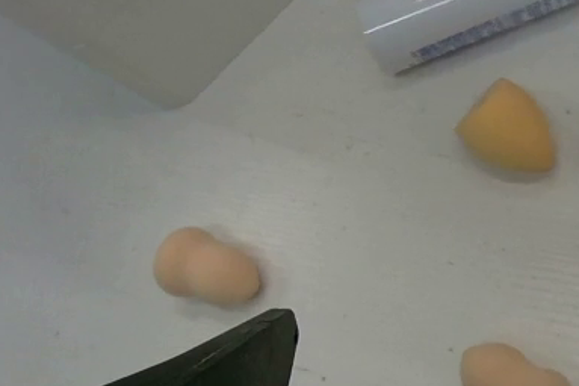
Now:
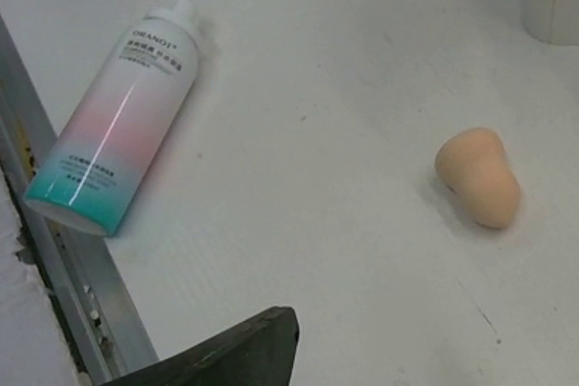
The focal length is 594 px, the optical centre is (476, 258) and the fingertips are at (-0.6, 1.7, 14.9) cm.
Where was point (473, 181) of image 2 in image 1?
[196, 280]
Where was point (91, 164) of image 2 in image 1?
out of view
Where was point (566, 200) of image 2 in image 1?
[291, 223]
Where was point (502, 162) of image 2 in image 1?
[211, 245]
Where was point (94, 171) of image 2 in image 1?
out of view
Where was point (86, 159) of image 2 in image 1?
out of view
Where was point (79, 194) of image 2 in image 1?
out of view
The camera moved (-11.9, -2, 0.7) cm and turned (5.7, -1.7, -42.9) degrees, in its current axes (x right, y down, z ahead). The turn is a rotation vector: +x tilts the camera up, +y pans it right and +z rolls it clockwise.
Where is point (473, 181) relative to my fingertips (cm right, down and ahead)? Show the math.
Match in image 1: (196, 280)
Lens distortion: small
Corrected for the turn = (196, 280) rotated by (-5.7, 1.7, 42.9) degrees = (256, 146)
Shift in x = 256 - 473 = -217 px
Pixels from centre = 256 - 476 = -220 px
Depth = (focal length · move right - pixels from centre · move ahead) / shift = (594 · (-11.9) - (-220) · 0.7) / (-217) = (-7068.6 - (-154)) / (-217) = -6914.6 / (-217) = 31.9 cm
Right of the camera = (x - centre x) · depth / focal length = (473 - 476) · 31.9 / 594 = -0.2 cm
Down from the camera = (y - centre y) · depth / focal length = (181 - 258) · 31.9 / 594 = -4.1 cm
From the fingertips = (right, down, depth) - fingertips = (-0.2, -4.1, 31.9) - (-0.6, 1.7, 14.9) = (0.4, -5.8, 17.0) cm
If I closed now, would that point be between the fingertips? no
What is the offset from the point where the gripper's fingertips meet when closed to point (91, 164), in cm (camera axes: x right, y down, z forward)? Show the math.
Match in image 1: out of view, so can't triangulate
Depth by eye ≈ 31.0 cm
Right of the camera ≈ -20.4 cm
Down from the camera ≈ -5.0 cm
From the fingertips = (right, down, depth) - fingertips = (-20.4, -5.0, 31.0) - (-0.6, 1.7, 14.9) = (-19.8, -6.7, 16.1) cm
If I closed now, would that point be between the fingertips? no
